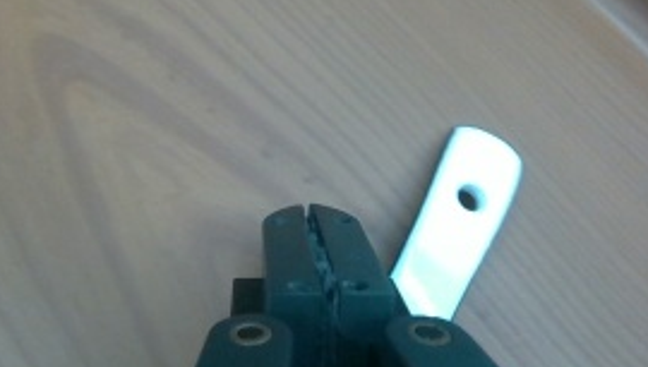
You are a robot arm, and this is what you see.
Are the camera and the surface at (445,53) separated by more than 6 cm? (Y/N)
Y.

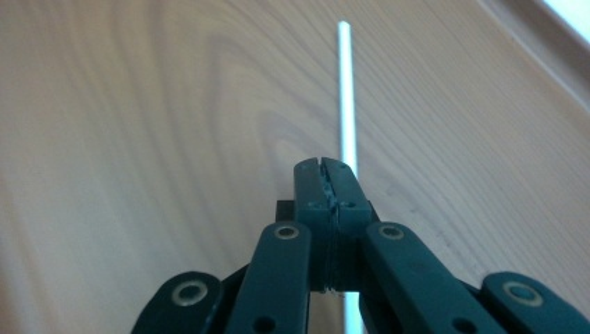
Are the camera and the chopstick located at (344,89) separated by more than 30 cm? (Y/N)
N.

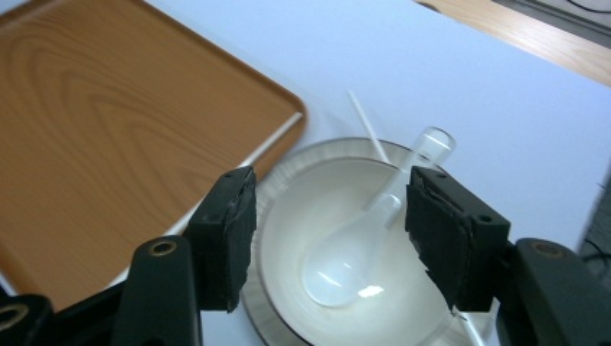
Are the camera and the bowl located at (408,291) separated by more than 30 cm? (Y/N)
N.

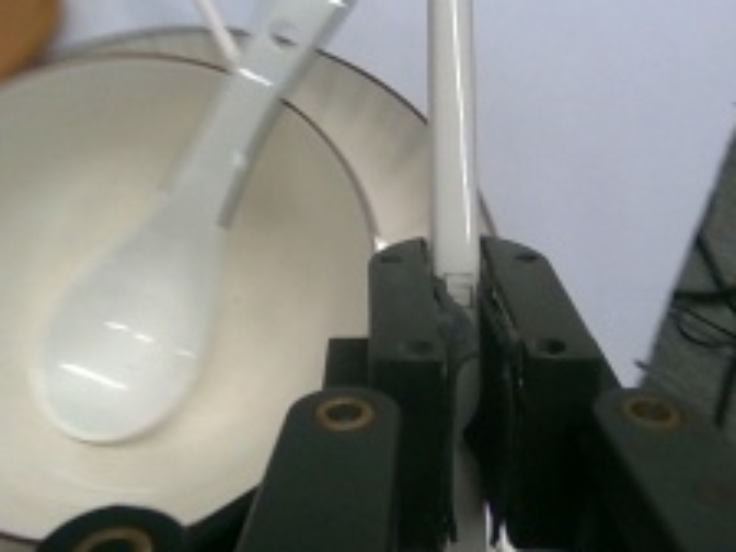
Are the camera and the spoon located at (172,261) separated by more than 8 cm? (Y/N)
Y.

